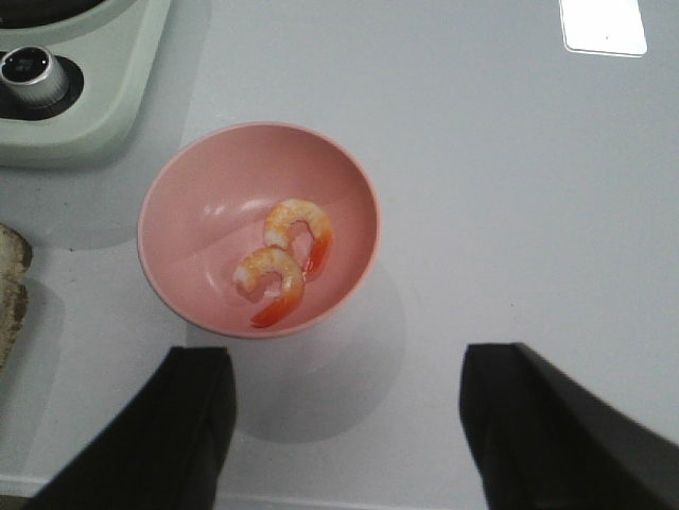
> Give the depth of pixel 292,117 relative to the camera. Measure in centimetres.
39.6 cm
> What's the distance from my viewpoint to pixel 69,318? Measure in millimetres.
328 mm
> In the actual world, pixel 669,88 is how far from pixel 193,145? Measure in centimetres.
36.8 cm
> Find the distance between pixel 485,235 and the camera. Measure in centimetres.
35.7 cm
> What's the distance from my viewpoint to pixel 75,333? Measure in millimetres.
324 mm
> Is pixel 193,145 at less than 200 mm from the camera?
no
